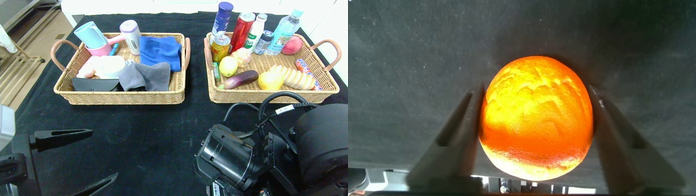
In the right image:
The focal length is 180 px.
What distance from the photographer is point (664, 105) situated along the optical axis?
144 mm

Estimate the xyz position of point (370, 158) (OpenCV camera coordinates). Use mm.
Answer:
(-235, 92, 273)

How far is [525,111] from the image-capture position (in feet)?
0.294

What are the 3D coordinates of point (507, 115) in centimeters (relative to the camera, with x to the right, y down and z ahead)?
(-0.7, 0.8, 9.2)

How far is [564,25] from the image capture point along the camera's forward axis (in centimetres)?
10.7

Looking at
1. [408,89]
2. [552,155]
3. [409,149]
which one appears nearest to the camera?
[552,155]

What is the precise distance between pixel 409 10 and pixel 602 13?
0.117 meters

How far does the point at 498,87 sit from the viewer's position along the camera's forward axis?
100 millimetres

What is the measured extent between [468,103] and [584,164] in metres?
0.188

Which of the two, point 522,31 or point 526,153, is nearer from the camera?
point 526,153

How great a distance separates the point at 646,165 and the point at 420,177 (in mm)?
90

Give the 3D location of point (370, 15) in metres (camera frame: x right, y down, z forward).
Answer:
(-0.099, -0.055, 0.115)

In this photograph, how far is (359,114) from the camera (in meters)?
0.198

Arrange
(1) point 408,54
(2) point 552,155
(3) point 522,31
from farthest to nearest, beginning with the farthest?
(1) point 408,54
(3) point 522,31
(2) point 552,155

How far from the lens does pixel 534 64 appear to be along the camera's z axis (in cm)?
10.2

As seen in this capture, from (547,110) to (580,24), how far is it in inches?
2.30

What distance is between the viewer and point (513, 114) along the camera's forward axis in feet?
0.300

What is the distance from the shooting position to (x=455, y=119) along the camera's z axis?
0.093 metres

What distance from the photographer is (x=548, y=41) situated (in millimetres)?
116

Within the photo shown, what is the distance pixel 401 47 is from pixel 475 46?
5.7 cm

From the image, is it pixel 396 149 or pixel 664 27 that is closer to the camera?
pixel 664 27

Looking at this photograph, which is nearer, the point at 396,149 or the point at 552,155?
the point at 552,155

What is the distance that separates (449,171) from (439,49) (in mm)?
92
